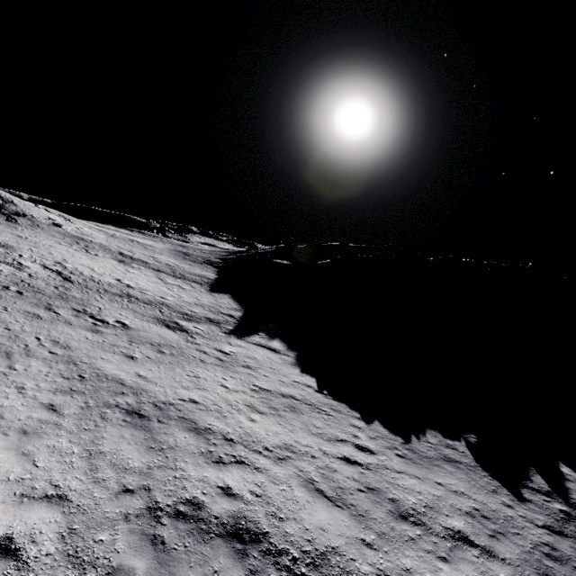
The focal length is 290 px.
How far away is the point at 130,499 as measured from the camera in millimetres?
6363

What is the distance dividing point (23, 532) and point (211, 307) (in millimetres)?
20908

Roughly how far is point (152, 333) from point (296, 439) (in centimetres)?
1026

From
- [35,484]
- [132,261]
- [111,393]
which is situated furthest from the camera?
[132,261]

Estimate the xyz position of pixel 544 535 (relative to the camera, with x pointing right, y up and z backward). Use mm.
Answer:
(7071, -6799, -7926)

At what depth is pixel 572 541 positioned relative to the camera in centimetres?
789

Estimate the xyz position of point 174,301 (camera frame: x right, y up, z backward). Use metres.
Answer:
(-9.56, -1.10, -24.19)

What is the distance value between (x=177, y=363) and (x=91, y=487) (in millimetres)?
7080

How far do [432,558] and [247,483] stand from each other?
15.1ft

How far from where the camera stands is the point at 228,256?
62750 mm

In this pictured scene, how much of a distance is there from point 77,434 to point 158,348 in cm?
665

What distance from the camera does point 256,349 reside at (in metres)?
17.9

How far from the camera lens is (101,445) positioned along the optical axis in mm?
7605

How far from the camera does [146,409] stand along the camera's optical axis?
950cm

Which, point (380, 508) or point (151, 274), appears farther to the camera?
point (151, 274)

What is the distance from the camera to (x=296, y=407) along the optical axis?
39.7 ft

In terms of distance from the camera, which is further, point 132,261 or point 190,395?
point 132,261

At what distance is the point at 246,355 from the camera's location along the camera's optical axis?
54.2 feet

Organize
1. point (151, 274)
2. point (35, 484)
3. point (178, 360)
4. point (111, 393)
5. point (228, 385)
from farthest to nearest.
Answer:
point (151, 274), point (178, 360), point (228, 385), point (111, 393), point (35, 484)

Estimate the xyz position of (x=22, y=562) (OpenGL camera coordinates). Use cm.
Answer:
(-444, -459, -483)

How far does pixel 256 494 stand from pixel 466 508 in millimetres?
6187

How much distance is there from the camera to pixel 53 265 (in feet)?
74.0

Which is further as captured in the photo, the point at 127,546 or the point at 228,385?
the point at 228,385
